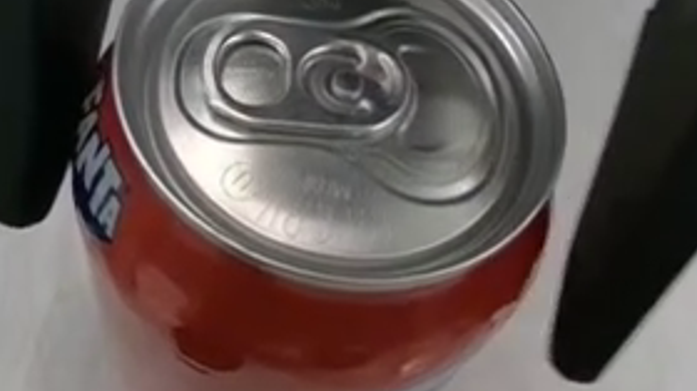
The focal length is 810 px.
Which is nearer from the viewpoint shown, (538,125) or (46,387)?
(538,125)

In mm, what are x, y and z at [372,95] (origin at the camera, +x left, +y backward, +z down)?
(-3, -94, -11)

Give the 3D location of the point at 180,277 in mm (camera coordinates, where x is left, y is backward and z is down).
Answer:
(18, -85, 9)

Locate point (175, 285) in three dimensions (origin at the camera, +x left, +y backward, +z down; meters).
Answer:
(0.019, -0.086, 0.010)

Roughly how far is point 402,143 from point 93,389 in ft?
0.44

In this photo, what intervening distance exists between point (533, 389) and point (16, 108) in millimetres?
166

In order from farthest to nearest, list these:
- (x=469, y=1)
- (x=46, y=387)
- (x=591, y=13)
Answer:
(x=591, y=13), (x=46, y=387), (x=469, y=1)

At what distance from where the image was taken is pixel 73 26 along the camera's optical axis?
0.09 m

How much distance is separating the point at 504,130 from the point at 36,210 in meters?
0.06

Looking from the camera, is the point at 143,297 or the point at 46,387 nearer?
the point at 143,297

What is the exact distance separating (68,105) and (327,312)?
41 millimetres

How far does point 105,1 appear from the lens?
4.04 inches

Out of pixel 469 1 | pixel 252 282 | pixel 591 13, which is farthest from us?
pixel 591 13

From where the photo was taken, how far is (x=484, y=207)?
0.292 feet

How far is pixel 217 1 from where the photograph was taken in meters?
0.10

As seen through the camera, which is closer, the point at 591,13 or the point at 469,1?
the point at 469,1

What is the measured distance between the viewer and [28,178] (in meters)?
0.09

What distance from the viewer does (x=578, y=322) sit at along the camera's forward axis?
95 millimetres

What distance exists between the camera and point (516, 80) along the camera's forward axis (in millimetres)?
99

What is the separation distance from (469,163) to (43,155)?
49 millimetres

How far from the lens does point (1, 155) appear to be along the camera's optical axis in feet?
0.30

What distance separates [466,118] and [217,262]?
0.03 metres

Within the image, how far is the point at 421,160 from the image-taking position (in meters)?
0.09
